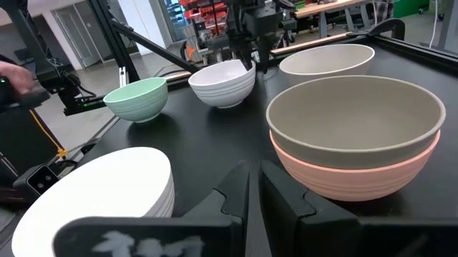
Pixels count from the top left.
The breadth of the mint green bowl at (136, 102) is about 13.0 cm.
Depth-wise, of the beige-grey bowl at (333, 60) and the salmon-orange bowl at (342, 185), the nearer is the salmon-orange bowl.
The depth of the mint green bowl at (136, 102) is 49.4 cm.
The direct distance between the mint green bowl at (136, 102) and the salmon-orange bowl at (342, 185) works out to 43.4 cm.
